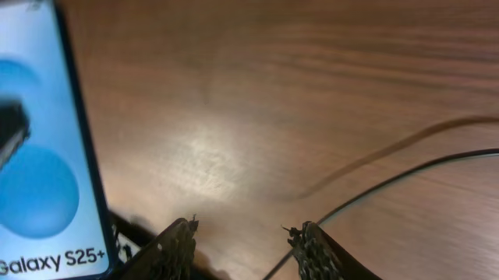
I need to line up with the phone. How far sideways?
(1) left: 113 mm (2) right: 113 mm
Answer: 1
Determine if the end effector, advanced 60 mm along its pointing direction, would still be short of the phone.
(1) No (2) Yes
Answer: 1
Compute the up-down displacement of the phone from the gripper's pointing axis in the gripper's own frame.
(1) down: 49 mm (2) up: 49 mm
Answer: 1
